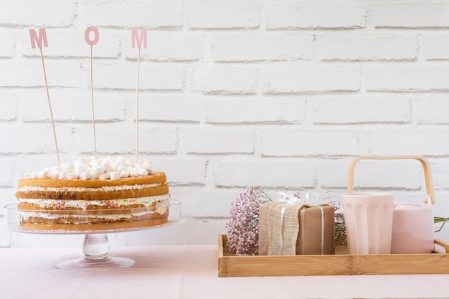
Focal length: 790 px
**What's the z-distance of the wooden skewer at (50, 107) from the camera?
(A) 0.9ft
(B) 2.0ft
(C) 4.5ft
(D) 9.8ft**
C

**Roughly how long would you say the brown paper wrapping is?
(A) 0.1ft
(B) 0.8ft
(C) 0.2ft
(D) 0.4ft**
D

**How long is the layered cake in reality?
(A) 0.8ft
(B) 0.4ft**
A

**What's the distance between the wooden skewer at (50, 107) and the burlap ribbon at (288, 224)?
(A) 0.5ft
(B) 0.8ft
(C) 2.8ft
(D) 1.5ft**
D

